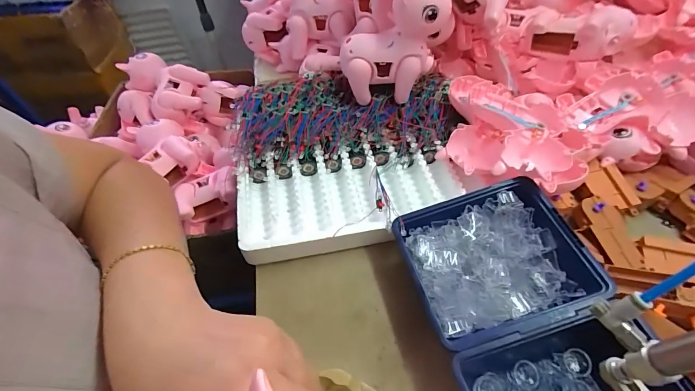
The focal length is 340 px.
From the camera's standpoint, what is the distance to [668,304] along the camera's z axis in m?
0.32

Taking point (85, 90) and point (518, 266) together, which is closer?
point (518, 266)

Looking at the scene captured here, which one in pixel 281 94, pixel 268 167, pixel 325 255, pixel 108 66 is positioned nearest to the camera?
pixel 325 255

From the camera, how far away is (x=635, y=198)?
41.9 centimetres

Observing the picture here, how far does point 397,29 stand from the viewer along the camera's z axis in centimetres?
44.6

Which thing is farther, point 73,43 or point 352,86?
point 73,43

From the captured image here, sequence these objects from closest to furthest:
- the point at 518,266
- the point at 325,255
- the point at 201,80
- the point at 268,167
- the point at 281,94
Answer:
the point at 518,266 → the point at 325,255 → the point at 268,167 → the point at 281,94 → the point at 201,80

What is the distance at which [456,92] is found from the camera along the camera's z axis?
49.9 cm

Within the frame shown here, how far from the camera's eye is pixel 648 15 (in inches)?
22.94

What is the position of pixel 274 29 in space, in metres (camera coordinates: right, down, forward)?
(-0.132, -0.300, 0.617)

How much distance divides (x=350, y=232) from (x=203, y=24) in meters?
1.31

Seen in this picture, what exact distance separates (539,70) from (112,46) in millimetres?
1321

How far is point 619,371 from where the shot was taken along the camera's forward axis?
168 mm

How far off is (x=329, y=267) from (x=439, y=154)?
0.665 ft

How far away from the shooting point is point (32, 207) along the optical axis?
0.22 m

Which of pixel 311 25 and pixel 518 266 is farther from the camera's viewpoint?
pixel 311 25

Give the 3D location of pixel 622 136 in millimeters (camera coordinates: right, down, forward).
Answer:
(355, -75, 440)

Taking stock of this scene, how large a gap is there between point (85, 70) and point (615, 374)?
1457 mm

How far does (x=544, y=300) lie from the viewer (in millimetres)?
334

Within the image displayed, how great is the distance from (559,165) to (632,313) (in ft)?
0.87

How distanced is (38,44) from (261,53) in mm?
947

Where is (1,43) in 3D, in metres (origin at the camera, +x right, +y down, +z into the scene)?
(-1.099, -0.484, 1.086)

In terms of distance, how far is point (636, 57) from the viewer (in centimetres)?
59.8
